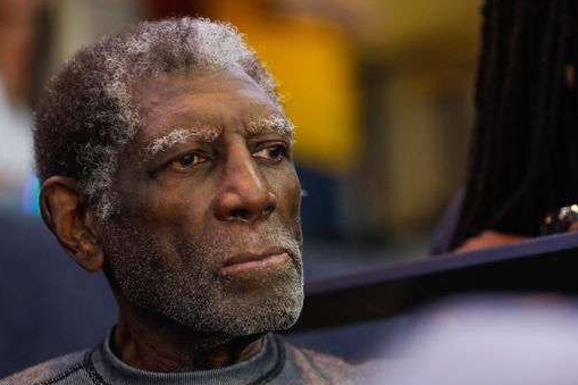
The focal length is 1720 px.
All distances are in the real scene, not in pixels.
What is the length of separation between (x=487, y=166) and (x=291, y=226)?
2.72 feet

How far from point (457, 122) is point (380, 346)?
676 cm

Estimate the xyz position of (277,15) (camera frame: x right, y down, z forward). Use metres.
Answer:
(-0.06, -0.98, 9.55)

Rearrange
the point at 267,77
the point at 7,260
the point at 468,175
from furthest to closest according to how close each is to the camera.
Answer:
the point at 7,260
the point at 468,175
the point at 267,77

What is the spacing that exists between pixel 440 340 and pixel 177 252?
4.89 ft

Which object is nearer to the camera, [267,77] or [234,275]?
[234,275]

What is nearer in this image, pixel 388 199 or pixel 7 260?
pixel 7 260

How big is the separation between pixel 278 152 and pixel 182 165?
0.19m

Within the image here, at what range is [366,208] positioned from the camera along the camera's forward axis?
9.84m

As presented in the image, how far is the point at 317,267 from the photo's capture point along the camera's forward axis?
4830 mm

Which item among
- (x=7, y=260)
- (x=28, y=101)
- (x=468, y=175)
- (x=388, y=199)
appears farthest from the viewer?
(x=388, y=199)

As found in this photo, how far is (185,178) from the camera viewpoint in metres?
2.52

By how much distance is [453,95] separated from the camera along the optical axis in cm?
1057

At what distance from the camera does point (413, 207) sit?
10.3 metres

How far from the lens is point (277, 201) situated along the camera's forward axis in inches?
99.9

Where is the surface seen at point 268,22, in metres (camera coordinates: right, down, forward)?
(-0.11, -0.94, 9.49)

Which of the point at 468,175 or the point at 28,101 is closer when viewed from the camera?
the point at 468,175

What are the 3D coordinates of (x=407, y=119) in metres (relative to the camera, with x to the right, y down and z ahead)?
(0.73, -0.45, 10.58)

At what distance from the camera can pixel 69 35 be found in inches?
294

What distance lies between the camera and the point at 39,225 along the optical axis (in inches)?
192

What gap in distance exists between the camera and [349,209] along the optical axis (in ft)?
31.3

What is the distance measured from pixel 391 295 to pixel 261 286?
2.58 ft

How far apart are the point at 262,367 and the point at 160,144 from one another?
39cm
